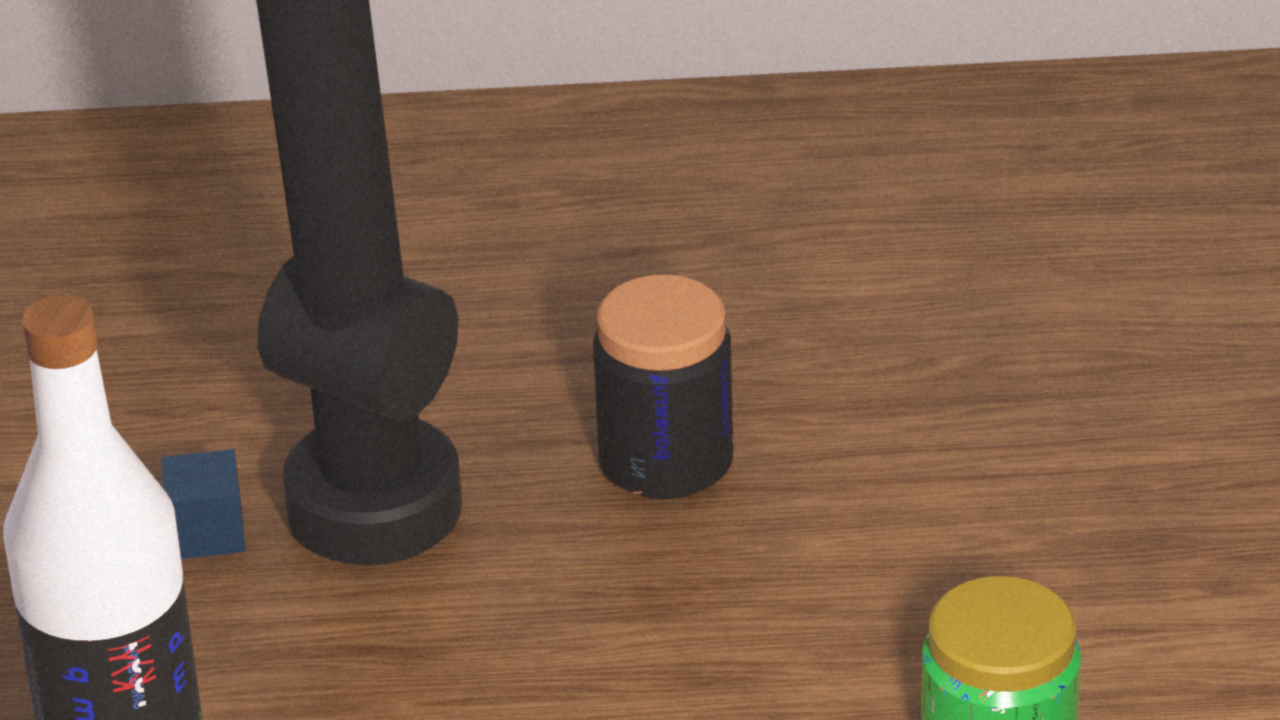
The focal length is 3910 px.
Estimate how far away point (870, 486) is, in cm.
203.3
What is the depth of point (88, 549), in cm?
170.5
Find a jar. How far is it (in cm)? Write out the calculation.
Position in the image: (663, 387)
Opposite edges: (659, 275), (667, 498)
Apparent span = sqrt((667 - 659)^2 + (498 - 275)^2) = 223 px
True span: about 11.5 cm
Depth = focal length * true span / apparent span = 3910 * 11.5 / 223 = 201.6 cm
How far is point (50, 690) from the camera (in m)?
1.758
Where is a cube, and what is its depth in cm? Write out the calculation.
Position in the image: (205, 502)
Opposite edges: (197, 453), (209, 555)
Apparent span = sqrt((209 - 197)^2 + (555 - 453)^2) = 103 px
True span: about 5.2 cm
Depth = focal length * true span / apparent span = 3910 * 5.2 / 103 = 197.4 cm
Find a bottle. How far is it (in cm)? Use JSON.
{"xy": [93, 547], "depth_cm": 170.5}
